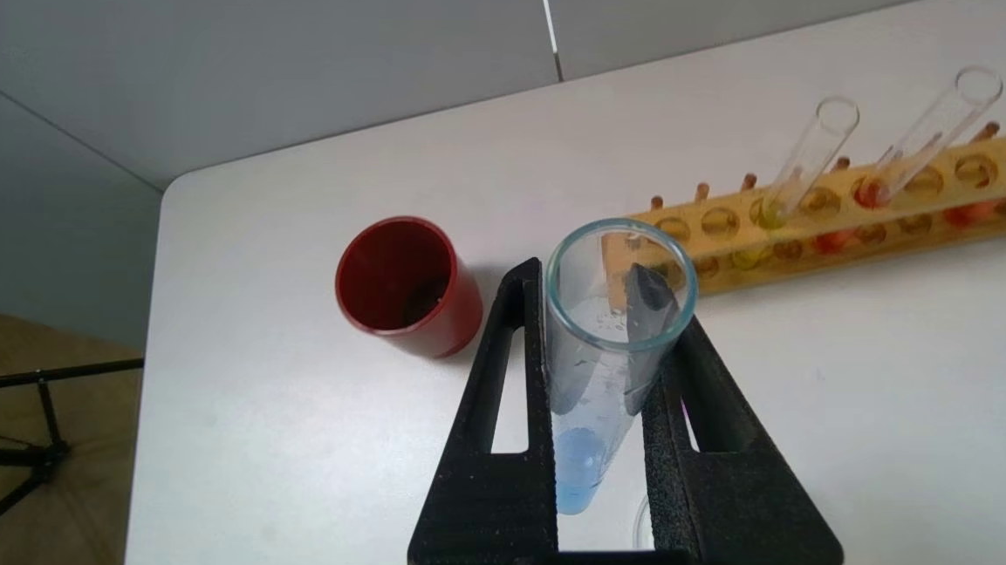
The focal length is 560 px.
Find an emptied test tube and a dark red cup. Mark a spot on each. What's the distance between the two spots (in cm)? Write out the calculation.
Emptied test tube: pixel (975, 92), depth ≈ 24.0 cm
Dark red cup: pixel (408, 296), depth ≈ 45.0 cm
Gap across the image ≈ 30.5 cm
Depth gap = 45.0 − 24.0 = 21.0 cm
Total distance = √(gap across the image² + depth gap²) = √(30.5² + 21.0²) = 37.0 cm
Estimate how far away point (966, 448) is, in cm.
35.6
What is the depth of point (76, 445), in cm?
135.2
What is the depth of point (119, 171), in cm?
52.1
